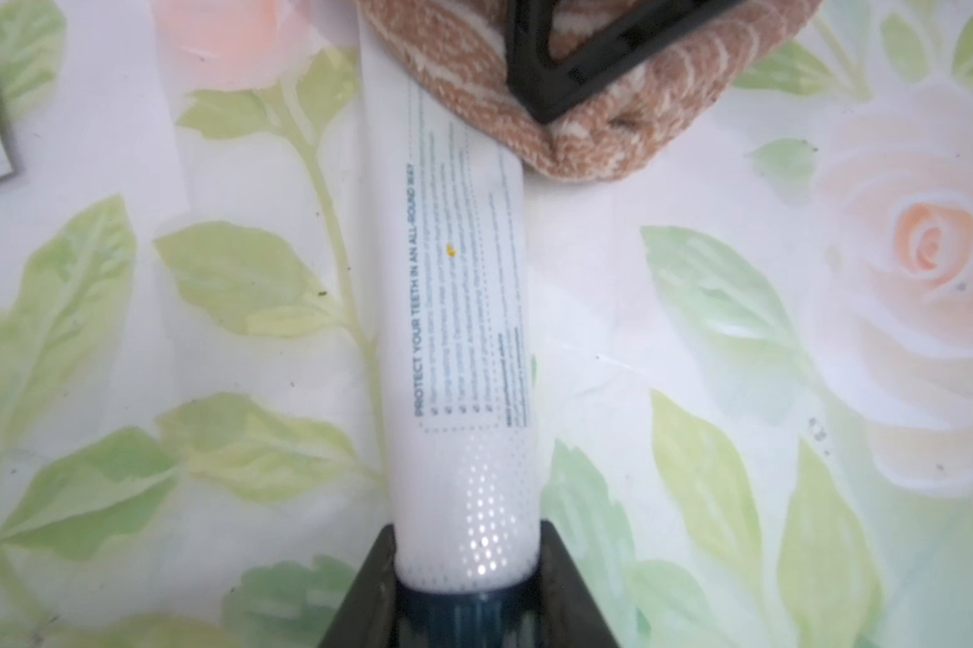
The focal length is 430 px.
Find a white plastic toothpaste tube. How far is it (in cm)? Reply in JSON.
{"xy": [443, 172], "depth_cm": 10.3}
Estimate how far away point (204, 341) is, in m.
0.105
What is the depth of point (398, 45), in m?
0.109
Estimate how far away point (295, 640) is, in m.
0.093
